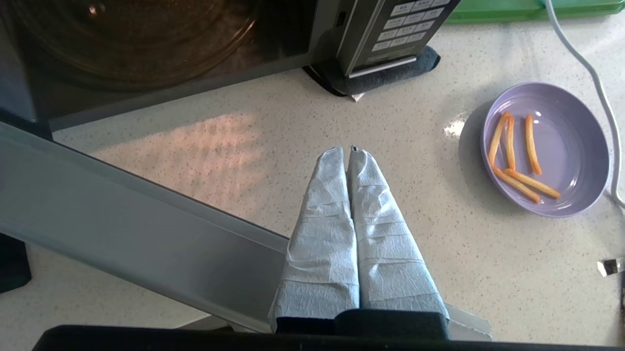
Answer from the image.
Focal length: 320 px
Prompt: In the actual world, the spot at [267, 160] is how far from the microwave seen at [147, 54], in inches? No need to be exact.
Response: roughly 7 in

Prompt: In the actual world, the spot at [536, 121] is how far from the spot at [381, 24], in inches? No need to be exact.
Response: roughly 12 in

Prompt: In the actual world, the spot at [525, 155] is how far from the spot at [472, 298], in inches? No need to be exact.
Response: roughly 9 in

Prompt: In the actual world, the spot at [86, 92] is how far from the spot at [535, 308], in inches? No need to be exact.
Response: roughly 24 in

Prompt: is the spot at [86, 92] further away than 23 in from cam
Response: Nope.

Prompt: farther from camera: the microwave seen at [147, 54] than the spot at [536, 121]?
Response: Nope.

